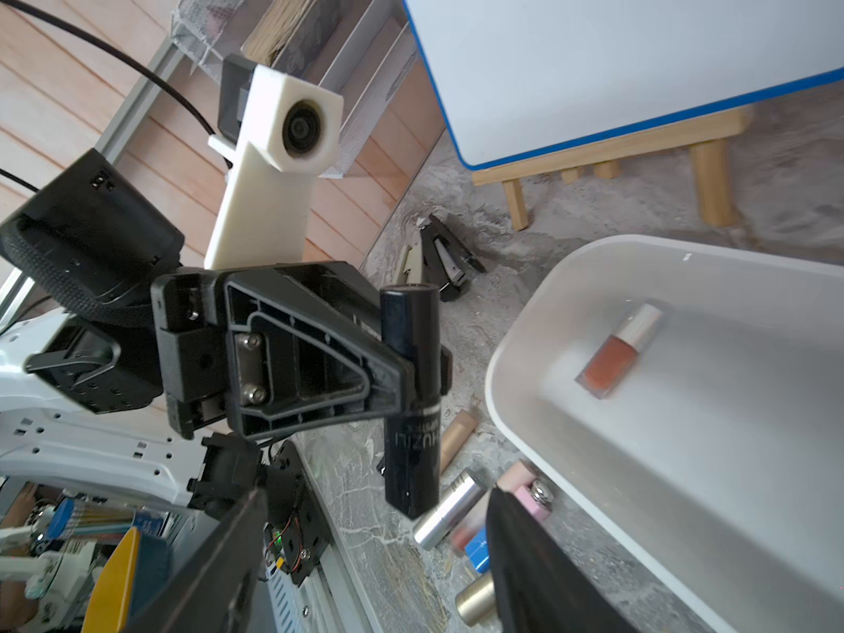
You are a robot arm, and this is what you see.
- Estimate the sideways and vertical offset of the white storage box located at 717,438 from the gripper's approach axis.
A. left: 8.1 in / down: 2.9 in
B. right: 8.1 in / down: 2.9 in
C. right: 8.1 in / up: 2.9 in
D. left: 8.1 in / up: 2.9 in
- B
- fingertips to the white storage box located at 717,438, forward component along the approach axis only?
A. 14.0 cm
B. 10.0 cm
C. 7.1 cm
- B
